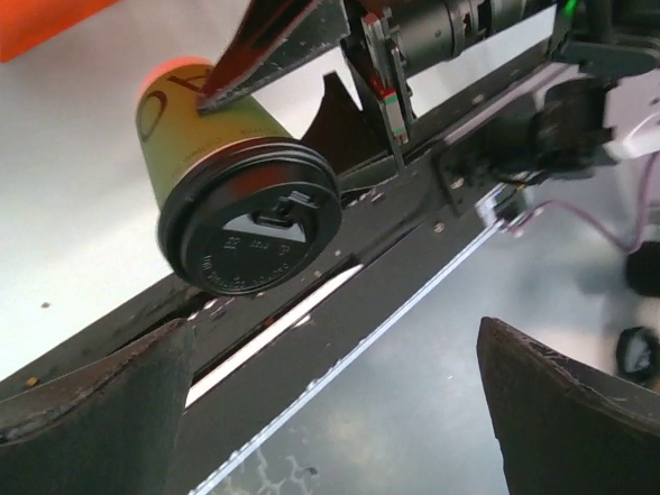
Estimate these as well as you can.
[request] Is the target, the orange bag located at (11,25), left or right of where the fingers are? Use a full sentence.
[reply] To reach the orange bag located at (11,25), the hand has to go left.
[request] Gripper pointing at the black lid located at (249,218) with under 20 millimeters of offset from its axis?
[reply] no
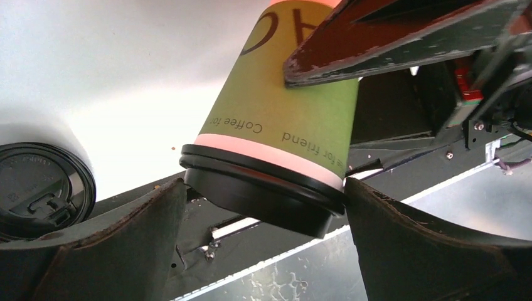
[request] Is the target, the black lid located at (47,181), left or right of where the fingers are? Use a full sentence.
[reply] To reach the black lid located at (47,181), the hand has to go left.
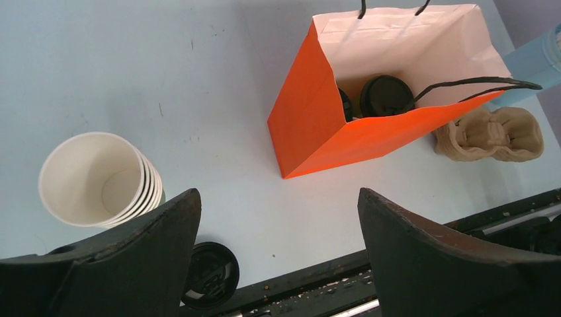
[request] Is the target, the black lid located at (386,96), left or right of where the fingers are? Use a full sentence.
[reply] To reach the black lid located at (386,96), the hand has to go right.
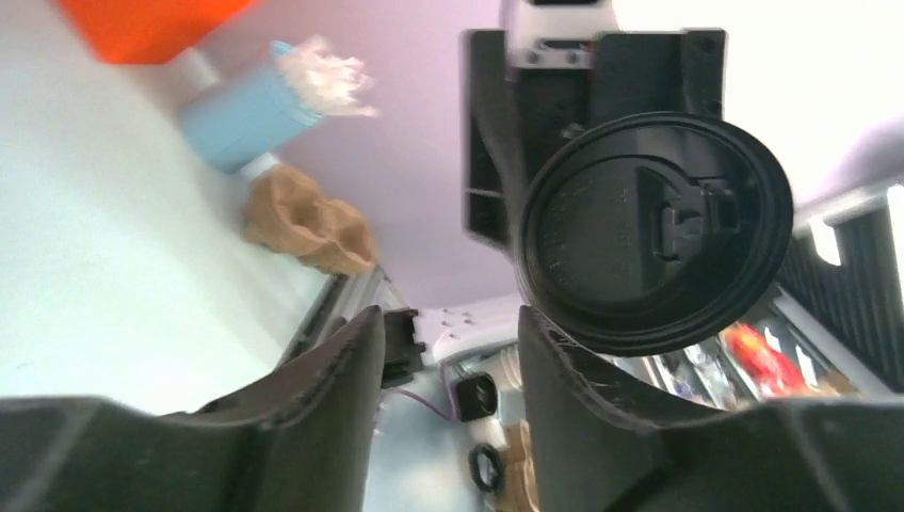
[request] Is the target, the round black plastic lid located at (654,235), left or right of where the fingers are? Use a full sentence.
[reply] To reach the round black plastic lid located at (654,235), the hand has to go right.
